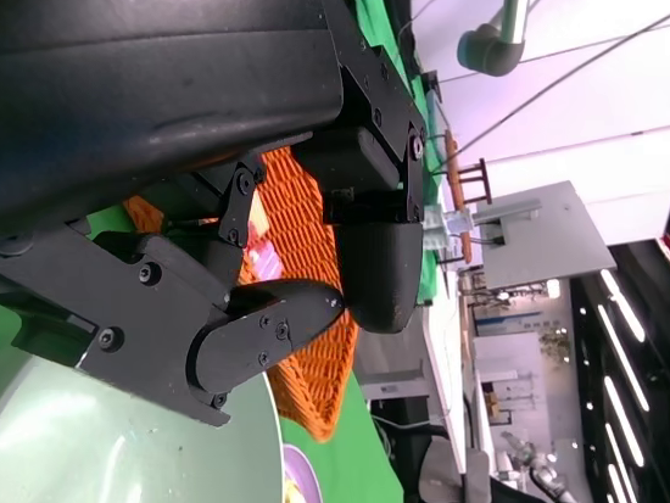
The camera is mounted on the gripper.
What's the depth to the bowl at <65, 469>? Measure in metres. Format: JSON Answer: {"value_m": 0.25}
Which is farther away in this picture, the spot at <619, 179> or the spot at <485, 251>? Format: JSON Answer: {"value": "spot at <619, 179>"}
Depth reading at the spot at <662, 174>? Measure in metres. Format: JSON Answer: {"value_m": 2.09}
